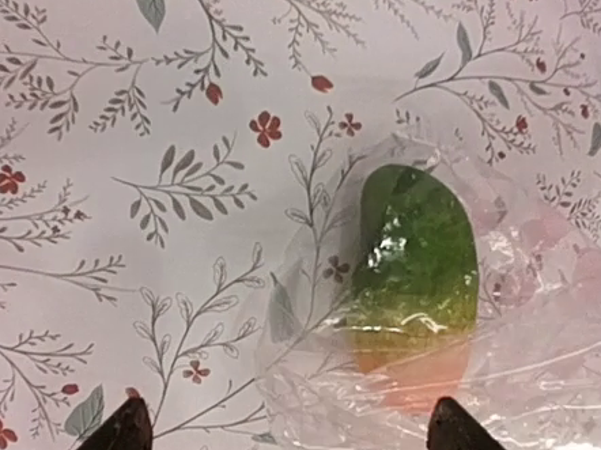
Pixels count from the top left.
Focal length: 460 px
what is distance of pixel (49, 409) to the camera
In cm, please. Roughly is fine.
Around 19 cm
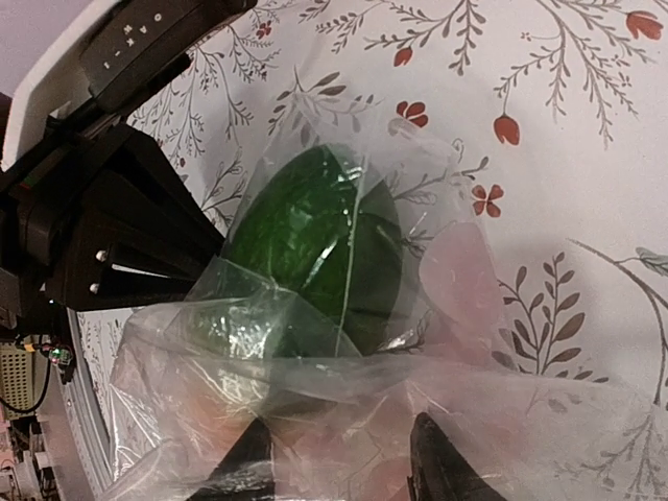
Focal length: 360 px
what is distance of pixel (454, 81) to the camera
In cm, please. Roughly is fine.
Around 12 cm
